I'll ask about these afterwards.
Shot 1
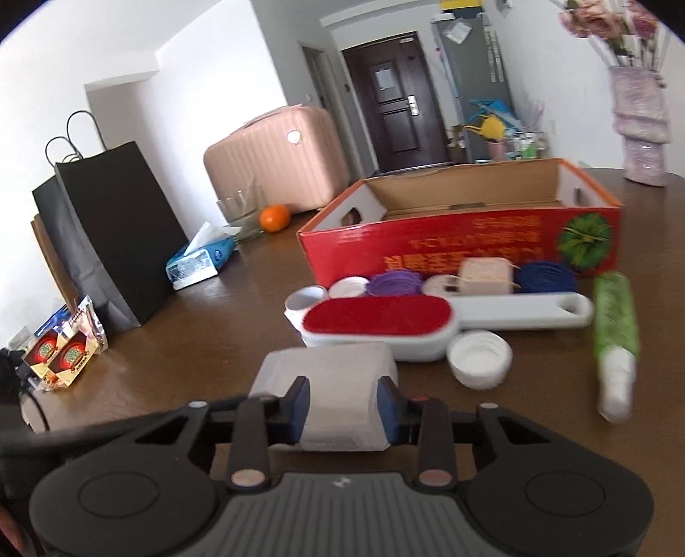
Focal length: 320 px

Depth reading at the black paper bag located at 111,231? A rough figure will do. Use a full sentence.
The distance from the camera to the black paper bag located at 111,231 is 422 millimeters.

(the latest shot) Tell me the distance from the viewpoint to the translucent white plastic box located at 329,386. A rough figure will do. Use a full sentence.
The translucent white plastic box located at 329,386 sits 159 millimeters from the camera.

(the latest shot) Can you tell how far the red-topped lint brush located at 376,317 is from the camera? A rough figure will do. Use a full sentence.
From the lens, the red-topped lint brush located at 376,317 is about 239 millimeters away.

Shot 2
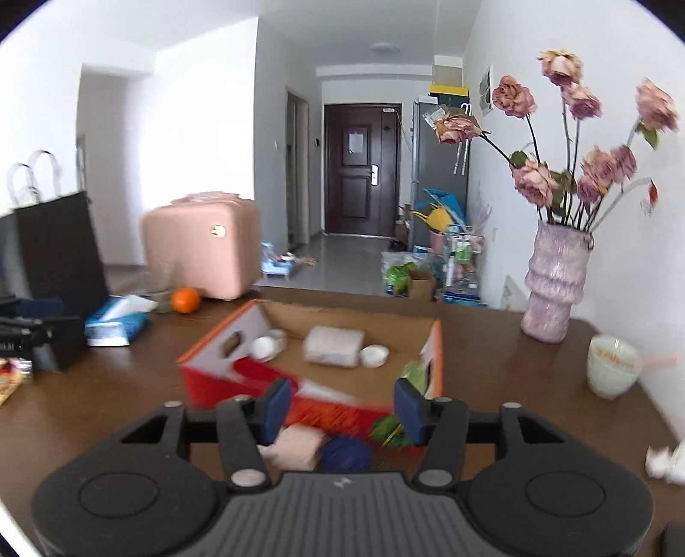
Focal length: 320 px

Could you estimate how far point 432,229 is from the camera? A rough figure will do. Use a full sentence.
Point 432,229 has a depth from the camera of 2692 millimeters.

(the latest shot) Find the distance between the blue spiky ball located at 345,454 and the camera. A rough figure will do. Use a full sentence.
The blue spiky ball located at 345,454 appears at a camera distance of 315 millimeters.

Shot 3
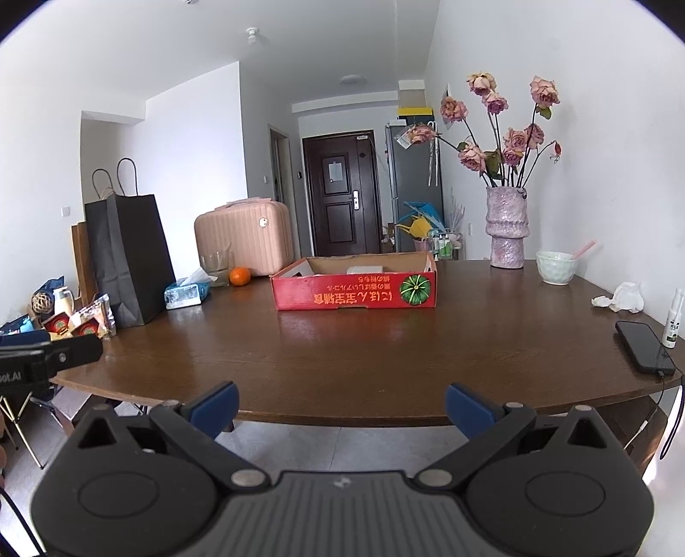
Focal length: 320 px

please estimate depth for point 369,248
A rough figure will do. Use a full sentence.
Point 369,248 sits 5143 millimeters from the camera.

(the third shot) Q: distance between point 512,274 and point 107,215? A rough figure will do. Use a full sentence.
A string stretched from point 512,274 to point 107,215 would measure 1042 millimeters.

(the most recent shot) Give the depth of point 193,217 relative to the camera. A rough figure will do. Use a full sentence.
Along the camera's viewing axis, point 193,217 is 3082 millimeters out.

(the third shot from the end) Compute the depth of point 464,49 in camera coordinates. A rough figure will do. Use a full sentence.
Point 464,49 appears at a camera distance of 1987 millimeters.

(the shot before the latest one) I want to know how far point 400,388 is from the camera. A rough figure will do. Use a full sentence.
From the lens, point 400,388 is about 116 millimeters away.

